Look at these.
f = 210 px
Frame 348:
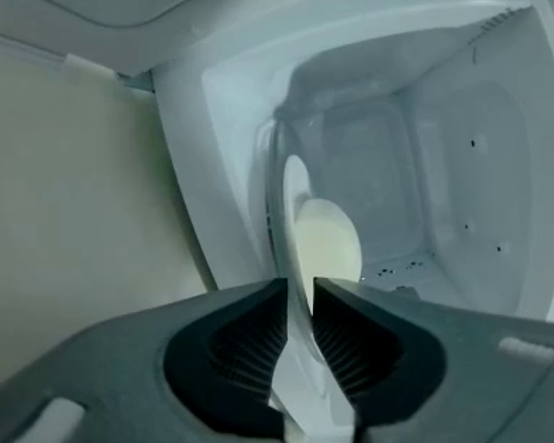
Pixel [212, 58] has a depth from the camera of 74 mm.
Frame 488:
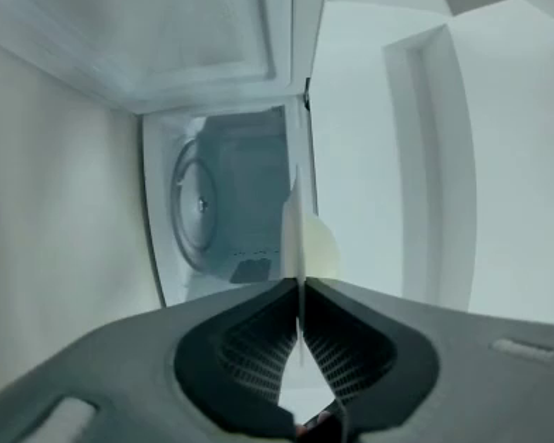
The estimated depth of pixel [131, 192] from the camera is 283 mm.
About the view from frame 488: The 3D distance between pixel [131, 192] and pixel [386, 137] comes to 652 mm.
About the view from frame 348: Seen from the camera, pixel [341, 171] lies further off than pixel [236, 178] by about 229 mm.
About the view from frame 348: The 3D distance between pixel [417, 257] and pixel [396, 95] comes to 278 mm.
